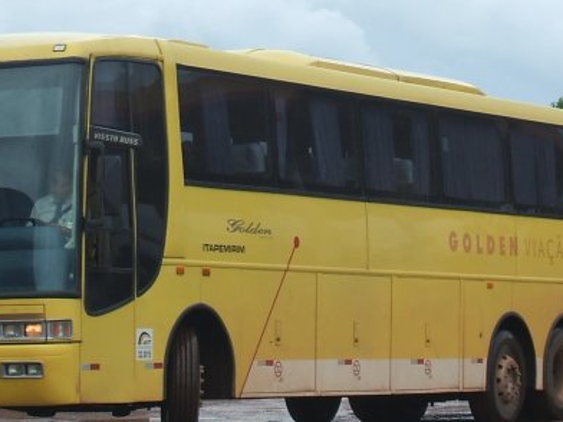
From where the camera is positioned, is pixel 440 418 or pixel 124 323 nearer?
pixel 124 323

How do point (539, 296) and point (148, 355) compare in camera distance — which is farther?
point (539, 296)

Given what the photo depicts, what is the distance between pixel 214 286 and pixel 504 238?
18.4 feet

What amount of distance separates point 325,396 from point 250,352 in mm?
1661

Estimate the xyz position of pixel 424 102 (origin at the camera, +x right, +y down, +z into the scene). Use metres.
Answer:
(1.54, -1.16, 21.43)

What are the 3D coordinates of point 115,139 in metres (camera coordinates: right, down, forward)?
(-1.38, -0.59, 16.49)

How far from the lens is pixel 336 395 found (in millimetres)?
19596

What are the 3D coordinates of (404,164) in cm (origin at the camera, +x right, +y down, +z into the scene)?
(129, -49, 2091)

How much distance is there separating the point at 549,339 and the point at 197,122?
7.07m

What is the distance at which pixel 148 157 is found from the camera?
17.0 metres

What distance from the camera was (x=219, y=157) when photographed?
18005 millimetres

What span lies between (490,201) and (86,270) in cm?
731

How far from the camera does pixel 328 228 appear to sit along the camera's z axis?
19548mm

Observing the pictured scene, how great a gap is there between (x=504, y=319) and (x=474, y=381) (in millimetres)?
1016

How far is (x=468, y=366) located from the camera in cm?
2170

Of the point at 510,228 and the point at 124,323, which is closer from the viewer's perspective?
the point at 124,323

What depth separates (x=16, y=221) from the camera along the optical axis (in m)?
16.1

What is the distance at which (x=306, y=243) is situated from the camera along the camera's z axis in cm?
1921

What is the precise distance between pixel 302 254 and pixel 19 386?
163 inches

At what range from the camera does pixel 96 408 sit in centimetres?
1695

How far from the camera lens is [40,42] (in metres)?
16.7
